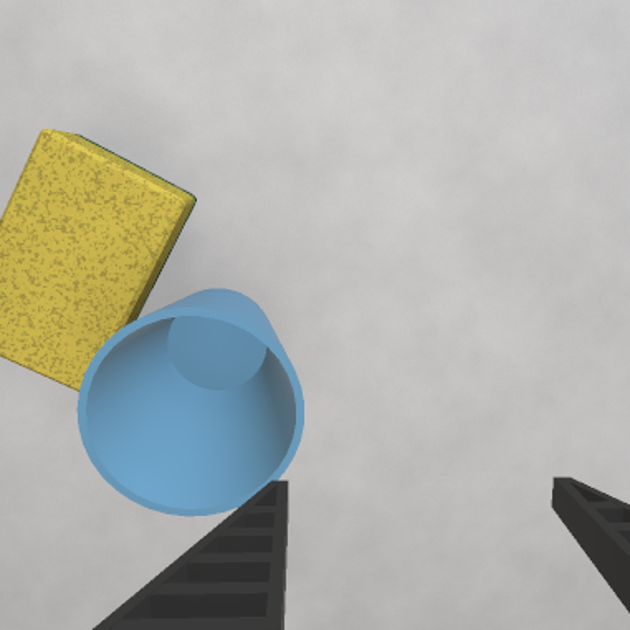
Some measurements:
alignment move for the sponge? Give it in cm. Count left and up as positive.

[12.1, 3.9]

Left or right: where is the cup relative to the jaws?

left

Looking at this frame, should the TCP go left to align with pixel (53, 367)?

yes

Euclidean distance, fingertips → pixel (407, 75)? Give it in cm.

19.1

Along the gripper's forward direction, how far do the fingertips have left to the sponge? Give it in cm.

10.7

Suppose you drive the end effector forward by 7 cm. Would you still come up short of the cup?

yes

